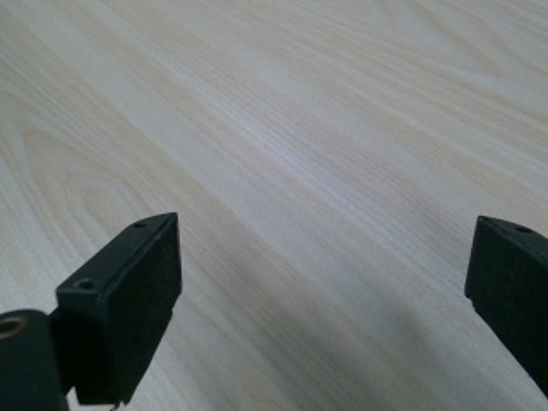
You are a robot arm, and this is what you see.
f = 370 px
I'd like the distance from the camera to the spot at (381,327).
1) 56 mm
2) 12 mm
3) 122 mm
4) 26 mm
3
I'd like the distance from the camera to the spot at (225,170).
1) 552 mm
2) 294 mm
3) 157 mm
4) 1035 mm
3
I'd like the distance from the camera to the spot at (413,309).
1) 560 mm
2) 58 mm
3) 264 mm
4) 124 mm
4
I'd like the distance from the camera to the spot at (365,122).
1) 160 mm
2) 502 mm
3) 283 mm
1
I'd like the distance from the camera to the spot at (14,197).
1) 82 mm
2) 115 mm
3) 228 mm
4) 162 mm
4
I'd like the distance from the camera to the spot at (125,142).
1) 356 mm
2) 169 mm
2
